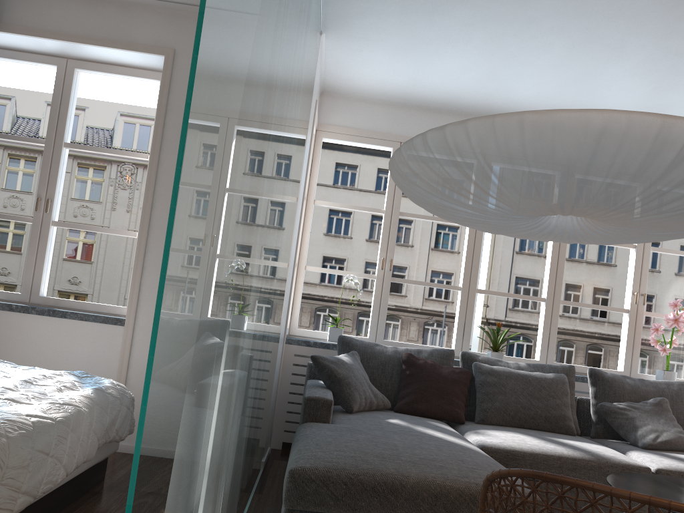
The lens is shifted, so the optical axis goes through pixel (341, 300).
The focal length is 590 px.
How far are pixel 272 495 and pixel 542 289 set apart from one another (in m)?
52.6

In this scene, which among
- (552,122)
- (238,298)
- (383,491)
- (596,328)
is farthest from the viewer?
(596,328)

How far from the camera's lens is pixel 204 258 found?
3.59 ft

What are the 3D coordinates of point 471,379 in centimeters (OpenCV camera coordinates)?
(88, 54, 403)

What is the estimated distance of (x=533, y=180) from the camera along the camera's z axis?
6.36ft

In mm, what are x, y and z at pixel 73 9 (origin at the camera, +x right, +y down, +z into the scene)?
(-1699, -1844, 3732)

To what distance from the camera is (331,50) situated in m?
4.01

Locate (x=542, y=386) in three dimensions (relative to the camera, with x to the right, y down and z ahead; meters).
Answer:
(1.33, 0.57, 3.91)

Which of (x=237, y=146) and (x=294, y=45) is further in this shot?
(x=294, y=45)

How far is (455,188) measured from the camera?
2.16m

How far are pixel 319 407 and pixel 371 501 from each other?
99cm

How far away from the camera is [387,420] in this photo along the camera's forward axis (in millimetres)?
3356

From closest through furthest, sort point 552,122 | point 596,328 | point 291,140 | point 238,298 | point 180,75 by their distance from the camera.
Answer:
point 238,298, point 552,122, point 291,140, point 180,75, point 596,328

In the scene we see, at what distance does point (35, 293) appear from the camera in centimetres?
387

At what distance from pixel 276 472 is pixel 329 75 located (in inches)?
113

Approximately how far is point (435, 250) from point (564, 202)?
57.7 m

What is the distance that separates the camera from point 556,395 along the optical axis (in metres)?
3.88

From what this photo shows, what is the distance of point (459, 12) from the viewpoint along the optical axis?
11.0ft

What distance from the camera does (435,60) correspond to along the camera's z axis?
3959 millimetres

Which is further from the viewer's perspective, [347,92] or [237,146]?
[347,92]

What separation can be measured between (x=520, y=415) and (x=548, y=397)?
0.24m

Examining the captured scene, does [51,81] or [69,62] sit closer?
[69,62]

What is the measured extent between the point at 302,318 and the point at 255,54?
61028mm
